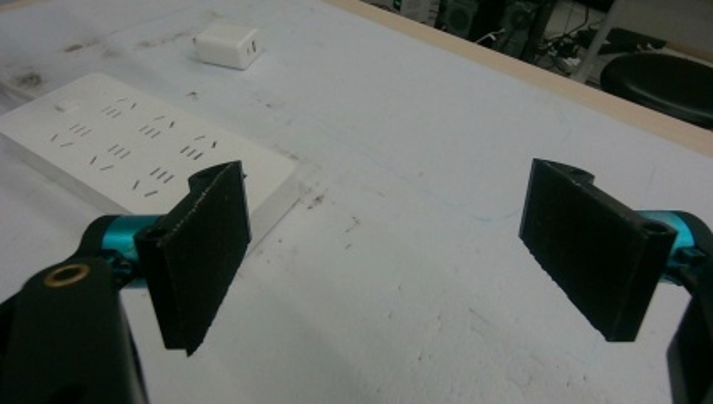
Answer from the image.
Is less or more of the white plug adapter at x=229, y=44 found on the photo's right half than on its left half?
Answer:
Less
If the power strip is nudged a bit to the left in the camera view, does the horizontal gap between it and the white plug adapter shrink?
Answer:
No
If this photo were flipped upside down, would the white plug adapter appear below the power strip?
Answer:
Yes
